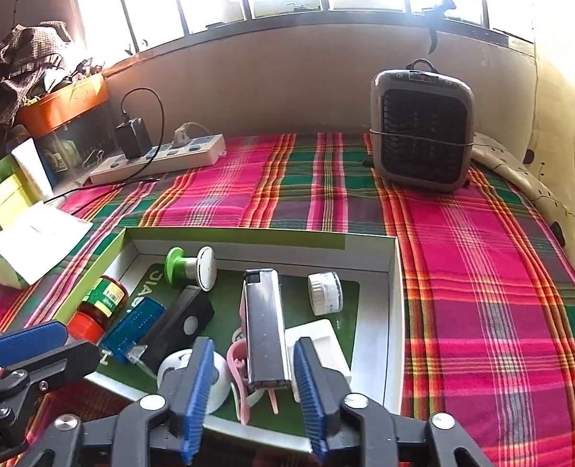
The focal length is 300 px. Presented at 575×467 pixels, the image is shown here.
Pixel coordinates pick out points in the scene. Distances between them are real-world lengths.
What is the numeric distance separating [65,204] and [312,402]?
0.558 m

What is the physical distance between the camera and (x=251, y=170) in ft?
1.305

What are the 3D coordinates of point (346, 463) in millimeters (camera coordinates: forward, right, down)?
(61, 18, 61)

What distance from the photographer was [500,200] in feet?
0.981

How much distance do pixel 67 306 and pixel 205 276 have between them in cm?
11.9

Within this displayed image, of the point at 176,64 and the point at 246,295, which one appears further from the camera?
the point at 176,64

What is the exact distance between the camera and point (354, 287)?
21.2 cm

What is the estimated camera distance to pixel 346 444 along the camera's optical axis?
0.207ft

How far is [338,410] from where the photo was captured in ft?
0.233

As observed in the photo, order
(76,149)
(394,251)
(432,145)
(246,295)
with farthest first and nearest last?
(76,149) → (432,145) → (394,251) → (246,295)

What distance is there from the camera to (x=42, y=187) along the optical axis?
0.466m

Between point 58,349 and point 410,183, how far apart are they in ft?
1.153

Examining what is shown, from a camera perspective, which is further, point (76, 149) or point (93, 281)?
point (76, 149)

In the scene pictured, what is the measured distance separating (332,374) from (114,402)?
15.7cm

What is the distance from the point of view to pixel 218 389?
0.476 ft

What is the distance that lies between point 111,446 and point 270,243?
0.609ft

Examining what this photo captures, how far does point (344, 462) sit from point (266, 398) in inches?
3.91

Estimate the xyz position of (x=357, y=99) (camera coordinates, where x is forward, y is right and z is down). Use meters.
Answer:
(0.468, 0.125, -0.235)

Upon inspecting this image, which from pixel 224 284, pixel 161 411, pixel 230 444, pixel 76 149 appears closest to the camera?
pixel 161 411

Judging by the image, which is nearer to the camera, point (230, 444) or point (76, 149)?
point (230, 444)

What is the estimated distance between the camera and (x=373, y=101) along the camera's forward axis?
298mm

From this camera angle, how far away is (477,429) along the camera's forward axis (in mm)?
117

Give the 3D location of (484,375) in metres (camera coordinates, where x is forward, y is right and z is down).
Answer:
(0.143, 0.132, 0.084)
